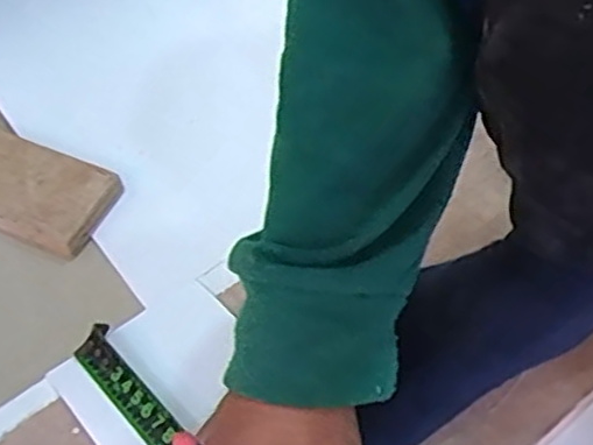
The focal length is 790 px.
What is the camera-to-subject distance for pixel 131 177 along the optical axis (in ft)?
1.808

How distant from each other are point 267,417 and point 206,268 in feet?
0.645

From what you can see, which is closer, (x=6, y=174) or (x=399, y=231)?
(x=399, y=231)

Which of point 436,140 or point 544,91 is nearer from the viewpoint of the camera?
point 544,91

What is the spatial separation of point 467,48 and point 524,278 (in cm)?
13.7

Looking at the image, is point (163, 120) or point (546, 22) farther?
point (163, 120)

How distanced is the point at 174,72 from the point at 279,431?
0.381 metres

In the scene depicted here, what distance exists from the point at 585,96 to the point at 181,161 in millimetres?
361

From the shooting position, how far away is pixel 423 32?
0.298 m

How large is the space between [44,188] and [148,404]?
18.5 centimetres

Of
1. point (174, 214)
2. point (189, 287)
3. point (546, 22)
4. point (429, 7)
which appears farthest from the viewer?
point (174, 214)

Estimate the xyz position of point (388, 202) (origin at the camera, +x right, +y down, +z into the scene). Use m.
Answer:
(0.036, -0.008, 0.310)

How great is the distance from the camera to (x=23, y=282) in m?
0.502

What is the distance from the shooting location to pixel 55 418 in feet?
1.398

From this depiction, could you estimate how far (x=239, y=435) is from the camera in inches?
12.23

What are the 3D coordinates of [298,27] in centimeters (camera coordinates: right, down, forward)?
(0.1, -7.9, 31.8)

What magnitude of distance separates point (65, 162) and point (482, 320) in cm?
30.9

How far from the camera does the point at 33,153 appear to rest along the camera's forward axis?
1.796 feet

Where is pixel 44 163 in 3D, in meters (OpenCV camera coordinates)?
(-0.175, -0.041, 0.542)

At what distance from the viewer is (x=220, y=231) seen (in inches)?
20.60

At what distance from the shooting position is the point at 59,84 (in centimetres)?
59.9

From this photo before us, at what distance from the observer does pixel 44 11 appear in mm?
684

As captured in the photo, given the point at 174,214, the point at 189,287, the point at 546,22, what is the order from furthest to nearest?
the point at 174,214 > the point at 189,287 > the point at 546,22
